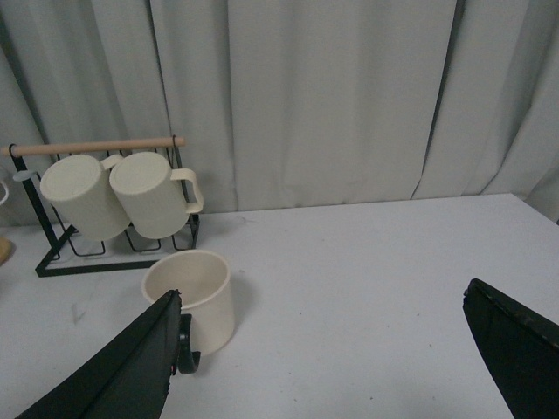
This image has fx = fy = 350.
the cup near (198, 272) distance from lens ... 17 inches
the cup near (198, 272) sideways correction ... left 4 inches
